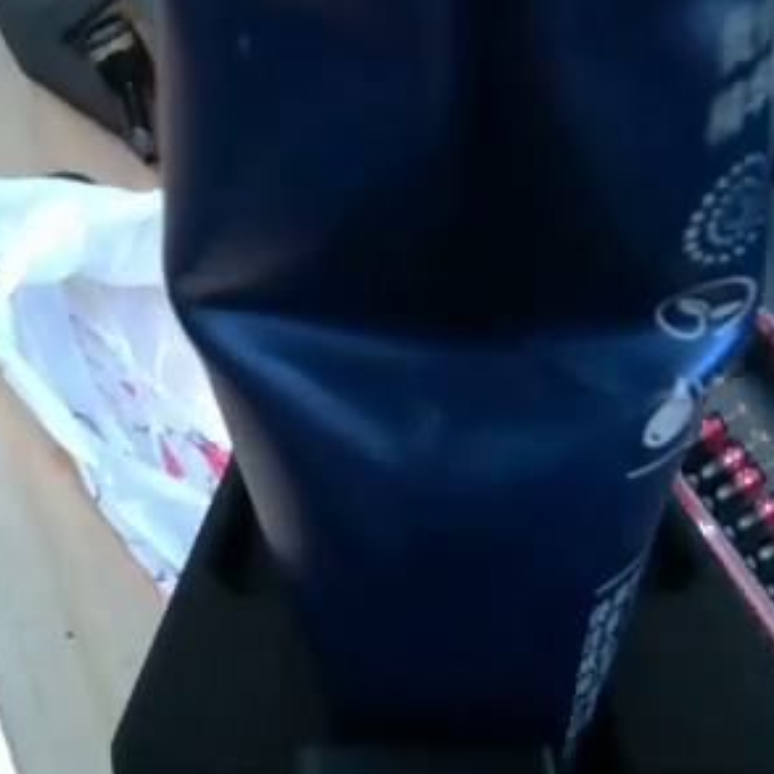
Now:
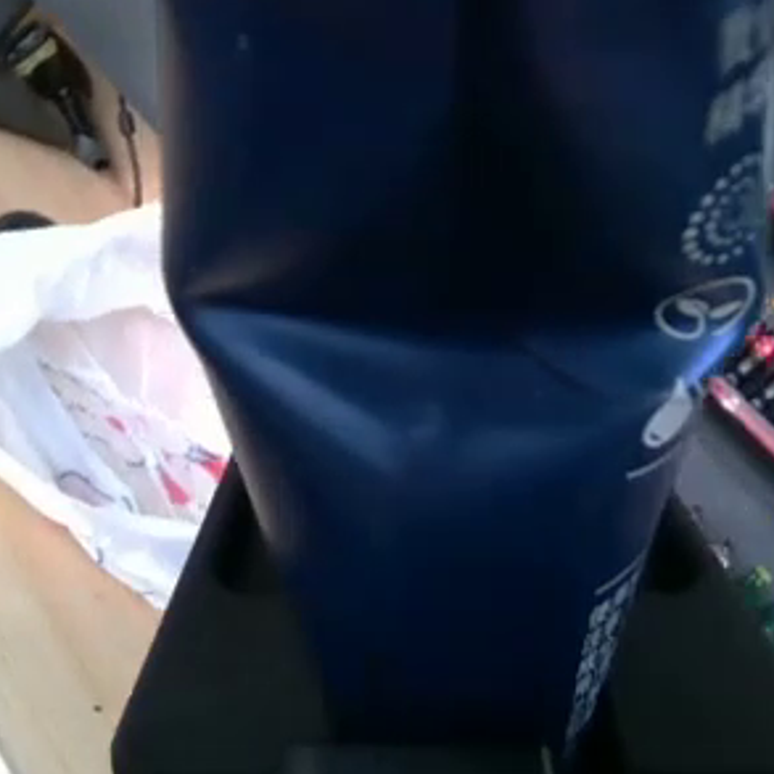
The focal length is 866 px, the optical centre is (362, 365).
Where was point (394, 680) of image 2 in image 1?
on the gripper
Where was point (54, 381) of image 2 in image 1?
[79, 334]
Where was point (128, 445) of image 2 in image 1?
[136, 410]
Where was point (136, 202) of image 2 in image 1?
hidden
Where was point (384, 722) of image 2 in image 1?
on the gripper
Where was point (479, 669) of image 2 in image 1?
on the gripper
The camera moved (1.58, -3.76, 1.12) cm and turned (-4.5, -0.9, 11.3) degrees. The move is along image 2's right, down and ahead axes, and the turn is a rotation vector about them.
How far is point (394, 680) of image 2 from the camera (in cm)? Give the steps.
In image 1: it moves with the camera, so can't triangulate
Depth by eye ≈ 6.4 cm
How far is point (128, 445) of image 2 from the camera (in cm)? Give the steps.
In image 1: (136, 410)
Lens distortion: small
With the camera's turn undone = (136, 410) rotated by (4.5, 0.9, -11.3) degrees = (157, 384)
Disparity in y = 384 − 445 = -61 px
Pixels from centre = 384 − 365 = 19 px
Depth = (focal length × move down − pixels from centre × move ahead) ÷ disparity = (866 × (-3.76) − 19 × 1.12) ÷ (-61) = (-3256.16 − 21.28) ÷ (-61) = -3277.44 ÷ (-61) = 53.7 cm
